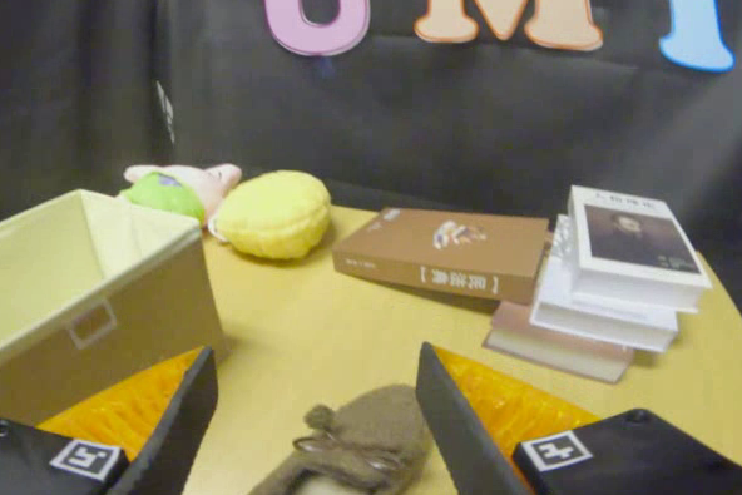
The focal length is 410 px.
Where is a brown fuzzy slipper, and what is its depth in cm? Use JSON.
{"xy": [315, 494], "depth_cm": 23.2}
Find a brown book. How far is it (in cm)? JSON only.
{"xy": [454, 252], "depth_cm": 47.6}
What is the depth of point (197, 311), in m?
0.356
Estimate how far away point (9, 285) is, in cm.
34.8
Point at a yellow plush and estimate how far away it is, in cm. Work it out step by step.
Location: (270, 221)
Endpoints: (216, 214), (330, 214)
Size in the image = 330 - 216 = 114 px
Actual size ≈ 16.2 cm
Distance = focal length × actual size / size in the image = 410 × 16.2 / 114 = 58.3 cm
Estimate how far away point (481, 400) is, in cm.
10.2
